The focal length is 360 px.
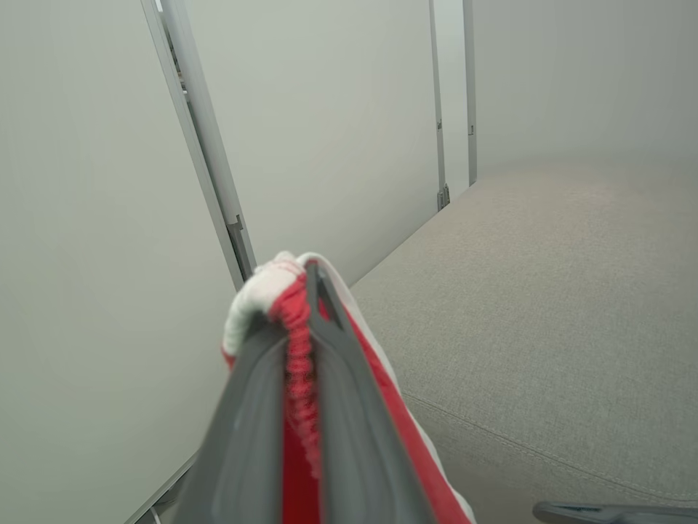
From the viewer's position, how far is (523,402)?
41.9 centimetres

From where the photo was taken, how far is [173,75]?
0.572 m

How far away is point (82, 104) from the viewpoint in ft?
1.528

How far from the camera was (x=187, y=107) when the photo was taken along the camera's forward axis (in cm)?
60.5

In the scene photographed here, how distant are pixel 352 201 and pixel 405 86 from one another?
46.0cm

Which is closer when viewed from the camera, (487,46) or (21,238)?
(21,238)

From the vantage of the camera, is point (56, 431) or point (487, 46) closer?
point (56, 431)

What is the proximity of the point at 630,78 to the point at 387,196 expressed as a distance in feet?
2.501

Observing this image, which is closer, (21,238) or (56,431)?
(21,238)

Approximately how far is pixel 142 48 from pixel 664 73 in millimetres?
1313

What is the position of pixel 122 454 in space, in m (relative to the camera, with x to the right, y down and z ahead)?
(-0.404, 0.347, 0.596)

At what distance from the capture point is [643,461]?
13.86 inches

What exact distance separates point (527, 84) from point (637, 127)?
1.121 ft

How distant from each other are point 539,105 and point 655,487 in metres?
1.199

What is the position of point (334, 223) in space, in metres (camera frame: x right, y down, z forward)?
(-0.041, -0.112, 1.015)

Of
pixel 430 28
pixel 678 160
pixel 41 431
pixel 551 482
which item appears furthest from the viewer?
pixel 430 28

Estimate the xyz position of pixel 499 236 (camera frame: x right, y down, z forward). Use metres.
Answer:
(0.296, -0.051, 0.738)

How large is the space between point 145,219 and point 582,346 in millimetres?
664

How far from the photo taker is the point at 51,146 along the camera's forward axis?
44.3 cm

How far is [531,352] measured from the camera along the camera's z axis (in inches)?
18.38

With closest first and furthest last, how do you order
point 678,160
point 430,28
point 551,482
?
1. point 551,482
2. point 678,160
3. point 430,28

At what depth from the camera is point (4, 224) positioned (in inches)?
16.24

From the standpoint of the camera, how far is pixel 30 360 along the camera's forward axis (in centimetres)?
45.9
